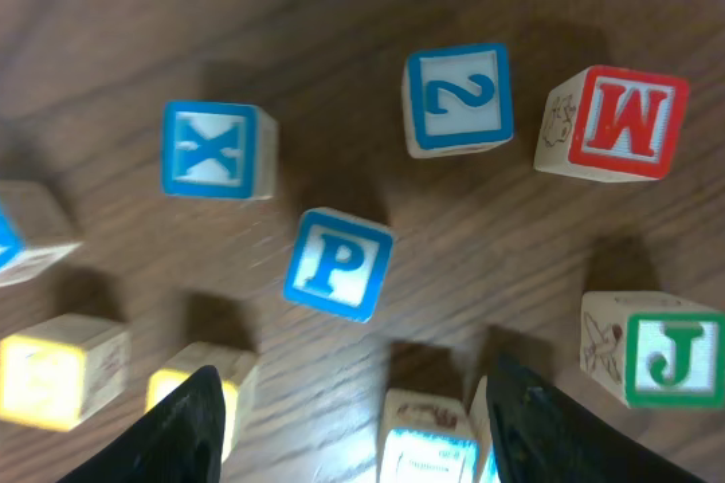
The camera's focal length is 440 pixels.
* **offset from gripper axis to the red-lettered wooden cube at x=614, y=109:** right: 8 centimeters, up: 5 centimeters
* **the yellow cube at x=62, y=361 z distance from camera:** 15 centimeters
* **the blue cube at x=343, y=248 vertical alignment error from the gripper axis, hand camera:** up: 1 centimeter
* **the yellow cube at x=62, y=361 L/R of the gripper:** left
* **the red-lettered wooden cube at x=614, y=109 distance from viewpoint:** 13 centimeters
